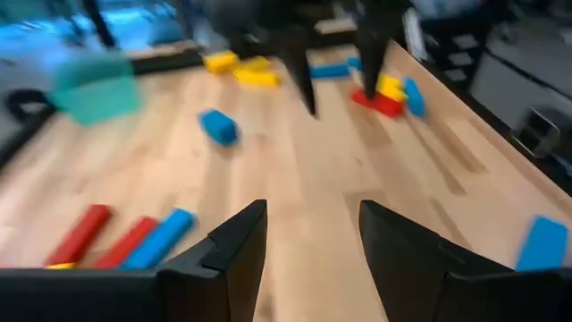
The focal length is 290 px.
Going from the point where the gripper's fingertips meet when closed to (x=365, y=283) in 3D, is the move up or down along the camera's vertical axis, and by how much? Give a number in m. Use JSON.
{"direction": "down", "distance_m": 0.087}

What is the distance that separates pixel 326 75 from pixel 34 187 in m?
0.507

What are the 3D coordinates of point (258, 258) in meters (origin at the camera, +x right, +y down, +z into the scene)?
(-0.009, 0.029, 0.088)

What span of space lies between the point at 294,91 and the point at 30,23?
195.10 inches

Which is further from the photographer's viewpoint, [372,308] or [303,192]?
[303,192]

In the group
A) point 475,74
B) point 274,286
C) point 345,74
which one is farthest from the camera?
point 475,74

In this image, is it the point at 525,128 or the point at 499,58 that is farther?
the point at 499,58

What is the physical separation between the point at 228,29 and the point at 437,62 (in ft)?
2.228

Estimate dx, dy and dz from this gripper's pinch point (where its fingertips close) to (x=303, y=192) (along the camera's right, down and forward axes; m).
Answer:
(0.008, 0.015, 0.236)

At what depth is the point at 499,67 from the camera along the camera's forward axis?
2196 mm

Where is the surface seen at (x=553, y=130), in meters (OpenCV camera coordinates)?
(0.289, -0.037, 0.311)

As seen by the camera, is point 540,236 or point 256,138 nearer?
point 540,236

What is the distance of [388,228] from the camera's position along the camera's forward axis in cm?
8.1

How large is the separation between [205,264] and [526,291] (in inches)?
2.16

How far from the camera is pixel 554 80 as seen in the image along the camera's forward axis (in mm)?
1970

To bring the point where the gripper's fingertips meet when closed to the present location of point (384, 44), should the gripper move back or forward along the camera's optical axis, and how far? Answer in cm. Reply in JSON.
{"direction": "forward", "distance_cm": 11.0}

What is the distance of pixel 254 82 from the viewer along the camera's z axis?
57.8 centimetres

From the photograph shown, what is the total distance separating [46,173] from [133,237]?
24.4 centimetres

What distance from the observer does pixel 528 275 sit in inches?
1.58

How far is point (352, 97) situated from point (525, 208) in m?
0.288

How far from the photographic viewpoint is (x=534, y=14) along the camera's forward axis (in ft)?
9.297

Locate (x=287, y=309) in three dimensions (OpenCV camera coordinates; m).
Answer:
(-0.001, 0.124, 0.247)

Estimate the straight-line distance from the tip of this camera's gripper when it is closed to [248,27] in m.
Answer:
0.137

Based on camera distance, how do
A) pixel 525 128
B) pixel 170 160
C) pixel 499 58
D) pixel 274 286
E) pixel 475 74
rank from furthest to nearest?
pixel 499 58
pixel 475 74
pixel 170 160
pixel 525 128
pixel 274 286

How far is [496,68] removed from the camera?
2.201m

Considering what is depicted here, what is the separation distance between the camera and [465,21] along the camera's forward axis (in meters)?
0.652

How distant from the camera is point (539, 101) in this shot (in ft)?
5.928
